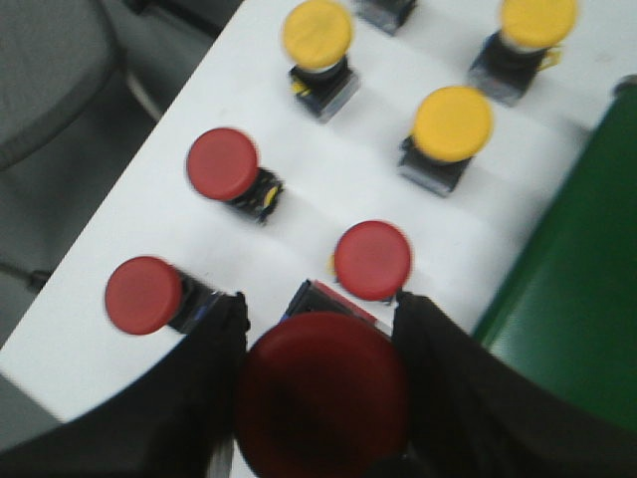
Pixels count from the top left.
shallower of the red button at pixel (320, 393) and the white table at pixel (300, 190): The red button.
shallower of the surface at (253, 300) and the surface at (149, 306): The surface at (149, 306).
shallower of the surface at (105, 65) and the surface at (355, 54): The surface at (355, 54).
shallower of the surface at (308, 118) and the surface at (479, 324): The surface at (479, 324).
camera range to the surface at (320, 237): 0.313 m.
